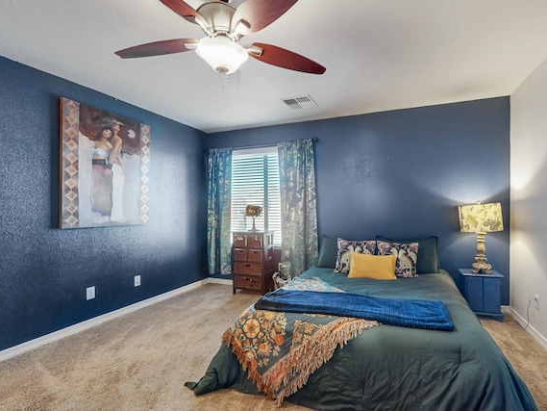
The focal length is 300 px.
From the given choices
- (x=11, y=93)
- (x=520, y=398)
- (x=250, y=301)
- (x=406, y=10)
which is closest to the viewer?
(x=520, y=398)

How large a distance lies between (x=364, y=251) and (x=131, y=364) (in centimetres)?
257

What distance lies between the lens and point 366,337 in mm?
1845

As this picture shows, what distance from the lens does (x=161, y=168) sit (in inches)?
162

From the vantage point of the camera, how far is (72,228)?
2.99 metres

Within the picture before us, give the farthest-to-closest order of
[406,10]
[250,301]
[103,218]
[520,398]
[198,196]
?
[198,196] → [250,301] → [103,218] → [406,10] → [520,398]

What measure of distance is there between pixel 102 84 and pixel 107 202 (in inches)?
48.9

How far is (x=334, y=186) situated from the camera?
430cm

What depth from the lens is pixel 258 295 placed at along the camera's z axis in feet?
14.2

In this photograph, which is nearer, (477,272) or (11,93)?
(11,93)

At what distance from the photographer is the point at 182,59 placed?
102 inches

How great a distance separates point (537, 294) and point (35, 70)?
5081 millimetres

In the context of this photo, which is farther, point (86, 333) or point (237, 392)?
point (86, 333)

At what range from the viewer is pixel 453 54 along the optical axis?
8.46 feet

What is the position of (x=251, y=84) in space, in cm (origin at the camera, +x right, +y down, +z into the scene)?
(-23, -125, 312)

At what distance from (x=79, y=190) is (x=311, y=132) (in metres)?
3.02

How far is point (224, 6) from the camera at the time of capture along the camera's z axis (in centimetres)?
151

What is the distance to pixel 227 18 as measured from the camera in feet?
5.14

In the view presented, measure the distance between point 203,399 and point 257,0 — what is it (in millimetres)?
2302

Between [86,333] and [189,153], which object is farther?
[189,153]

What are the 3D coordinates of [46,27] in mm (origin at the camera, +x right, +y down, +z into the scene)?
(-1618, -1267, 2115)

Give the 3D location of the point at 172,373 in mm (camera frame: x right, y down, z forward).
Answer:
(-757, 1259, 2251)

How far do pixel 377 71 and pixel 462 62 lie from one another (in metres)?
0.71
